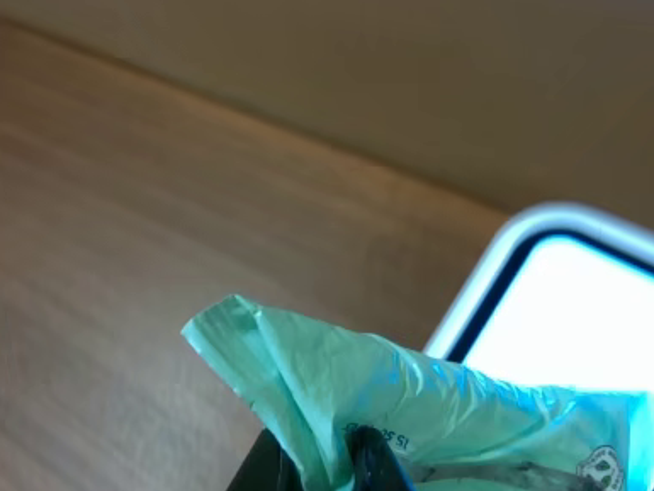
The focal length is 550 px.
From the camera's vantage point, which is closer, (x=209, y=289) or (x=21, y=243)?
(x=209, y=289)

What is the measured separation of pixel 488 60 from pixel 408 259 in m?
0.106

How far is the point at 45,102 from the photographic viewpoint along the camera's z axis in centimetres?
43.3

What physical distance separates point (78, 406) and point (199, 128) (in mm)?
200

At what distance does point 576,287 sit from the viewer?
17.7cm

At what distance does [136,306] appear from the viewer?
305 mm

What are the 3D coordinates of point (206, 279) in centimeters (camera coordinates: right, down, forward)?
(-6.7, 1.9, 30.8)

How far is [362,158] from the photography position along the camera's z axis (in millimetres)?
342

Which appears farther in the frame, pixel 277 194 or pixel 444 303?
pixel 277 194

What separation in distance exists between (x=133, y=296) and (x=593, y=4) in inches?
10.21

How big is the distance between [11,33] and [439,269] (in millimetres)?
463

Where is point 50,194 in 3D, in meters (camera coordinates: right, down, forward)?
(-0.186, -0.034, 0.370)

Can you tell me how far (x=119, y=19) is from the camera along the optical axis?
0.402 m

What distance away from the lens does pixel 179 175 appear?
0.360 m

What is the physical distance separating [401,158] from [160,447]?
20.4cm

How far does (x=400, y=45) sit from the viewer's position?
0.862ft

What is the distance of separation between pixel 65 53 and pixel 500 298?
44.0 cm

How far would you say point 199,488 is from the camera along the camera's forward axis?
242 millimetres

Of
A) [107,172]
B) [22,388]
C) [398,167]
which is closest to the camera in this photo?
[22,388]

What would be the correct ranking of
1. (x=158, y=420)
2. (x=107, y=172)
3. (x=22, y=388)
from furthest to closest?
1. (x=107, y=172)
2. (x=22, y=388)
3. (x=158, y=420)

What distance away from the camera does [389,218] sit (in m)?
0.312

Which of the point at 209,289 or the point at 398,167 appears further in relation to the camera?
the point at 398,167

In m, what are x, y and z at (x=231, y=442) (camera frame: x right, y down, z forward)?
(-0.044, 0.091, 0.252)
